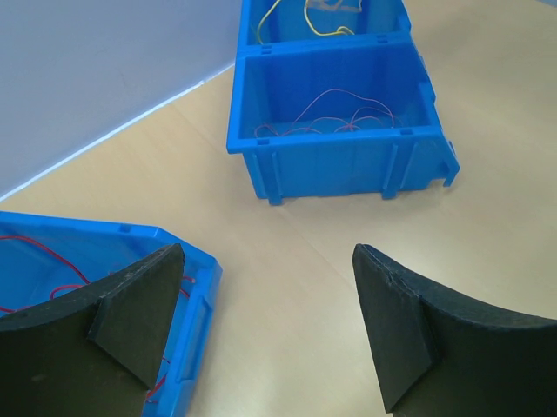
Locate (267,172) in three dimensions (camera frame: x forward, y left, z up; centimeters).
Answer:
(36.2, 1.4, 4.3)

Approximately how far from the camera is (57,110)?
0.452 meters

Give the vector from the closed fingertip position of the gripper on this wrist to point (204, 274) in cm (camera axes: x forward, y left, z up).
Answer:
(17.4, 6.6, -4.2)

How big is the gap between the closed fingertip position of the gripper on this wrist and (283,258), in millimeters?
237

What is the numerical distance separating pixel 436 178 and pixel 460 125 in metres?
0.123

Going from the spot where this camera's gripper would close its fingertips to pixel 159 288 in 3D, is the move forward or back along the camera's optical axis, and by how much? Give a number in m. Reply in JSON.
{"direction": "back", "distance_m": 0.031}

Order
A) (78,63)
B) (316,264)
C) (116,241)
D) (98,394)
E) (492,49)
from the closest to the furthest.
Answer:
(98,394) → (116,241) → (316,264) → (78,63) → (492,49)

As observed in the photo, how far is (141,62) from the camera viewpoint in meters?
0.483

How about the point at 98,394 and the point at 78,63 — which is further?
the point at 78,63

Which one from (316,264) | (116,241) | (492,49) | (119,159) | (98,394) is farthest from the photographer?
(492,49)

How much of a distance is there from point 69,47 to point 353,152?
14.53 inches

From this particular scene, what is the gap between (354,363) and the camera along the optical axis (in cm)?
32.1

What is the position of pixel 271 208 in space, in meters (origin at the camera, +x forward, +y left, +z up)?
(0.420, 0.011, 0.006)

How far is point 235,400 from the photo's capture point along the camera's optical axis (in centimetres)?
31.6

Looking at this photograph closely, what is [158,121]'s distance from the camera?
52.0cm

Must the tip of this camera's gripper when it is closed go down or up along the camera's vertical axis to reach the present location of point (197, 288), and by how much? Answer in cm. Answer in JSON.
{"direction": "down", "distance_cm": 5.4}

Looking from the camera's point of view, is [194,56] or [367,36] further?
[194,56]

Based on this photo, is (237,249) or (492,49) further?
(492,49)

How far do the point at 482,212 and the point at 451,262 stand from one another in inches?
3.05

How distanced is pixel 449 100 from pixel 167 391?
49.6 cm

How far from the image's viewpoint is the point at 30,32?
1.246 feet

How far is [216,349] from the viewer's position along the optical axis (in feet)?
1.118

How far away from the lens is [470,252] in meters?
0.365

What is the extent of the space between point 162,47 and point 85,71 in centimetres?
11.0

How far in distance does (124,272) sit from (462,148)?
445 millimetres

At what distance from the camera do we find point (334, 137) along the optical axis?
1.049 ft

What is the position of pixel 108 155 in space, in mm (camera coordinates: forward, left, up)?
(494, 252, 85)
